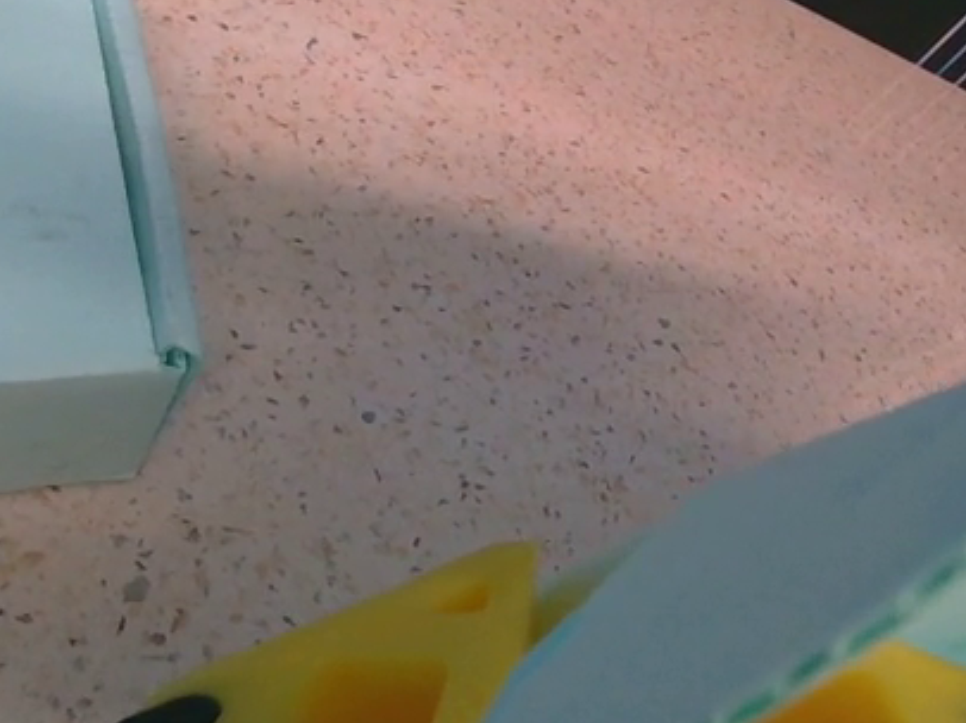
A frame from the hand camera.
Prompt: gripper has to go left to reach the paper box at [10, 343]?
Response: Yes.

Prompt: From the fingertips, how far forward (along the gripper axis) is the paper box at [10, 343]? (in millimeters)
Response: Around 53 mm to go.

